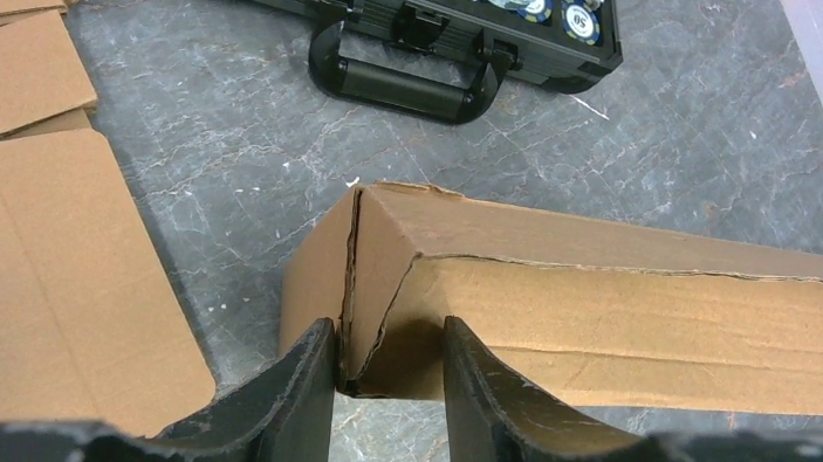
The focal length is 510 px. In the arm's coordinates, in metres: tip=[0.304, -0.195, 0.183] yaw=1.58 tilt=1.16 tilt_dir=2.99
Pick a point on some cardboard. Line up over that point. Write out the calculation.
Cardboard: pixel (644, 317)
Going straight down, the gripper lands at: (389, 330)
Gap right in the image ≈ 0.086 m
Gap up in the image ≈ 0.006 m
Image right, in the arm's axes = (cos(yaw), sin(yaw)) = (cos(1.58), sin(1.58)) = (-0.009, 1.000)
Image up, in the arm's axes = (-sin(yaw), cos(yaw)) = (-1.000, -0.009)
Move = gap right × image right + gap up × image up = 0.086 × (-0.009, 1.000) + 0.006 × (-1.000, -0.009) = (-0.007, 0.086) m
Goal = tip + move = (0.304, -0.195) + (-0.007, 0.086) = (0.297, -0.109) m
Distance to move = √((-0.007)² + 0.086²) = 0.086 m
Already lined up (within 0.02 m)? 0.086 ≥ 0.02, so no
